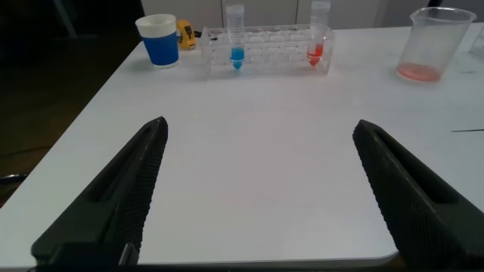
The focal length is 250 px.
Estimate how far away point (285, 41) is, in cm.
43.5
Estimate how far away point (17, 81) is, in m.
2.13
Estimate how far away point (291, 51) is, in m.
0.45
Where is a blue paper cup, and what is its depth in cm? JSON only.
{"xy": [156, 26], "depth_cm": 45.1}
